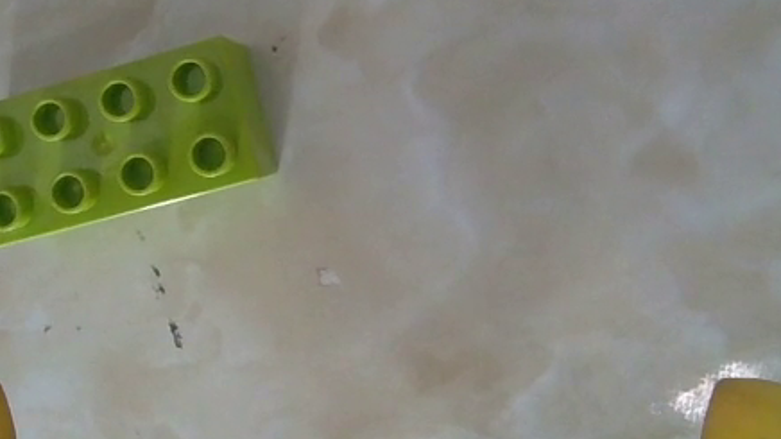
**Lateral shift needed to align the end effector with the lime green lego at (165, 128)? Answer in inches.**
left 1.6 in

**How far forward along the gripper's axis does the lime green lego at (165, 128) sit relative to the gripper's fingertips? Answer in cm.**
6.8 cm

